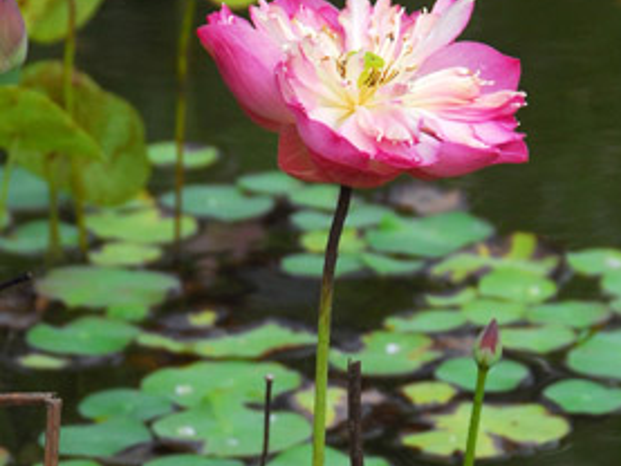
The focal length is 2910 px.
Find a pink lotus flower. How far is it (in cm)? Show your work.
Pixel: (371, 86)
Edges: (200, 39), (514, 119)
Apparent size = √((514 - 200)² + (119 - 39)²) = 324 px
Real size ≈ 18.2 cm
Depth = focal length × real size / apparent size = 2910 × 18.2 / 324 = 163.5 cm
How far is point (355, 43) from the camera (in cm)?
167.5
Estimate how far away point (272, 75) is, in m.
1.624
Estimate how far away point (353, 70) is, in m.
1.640
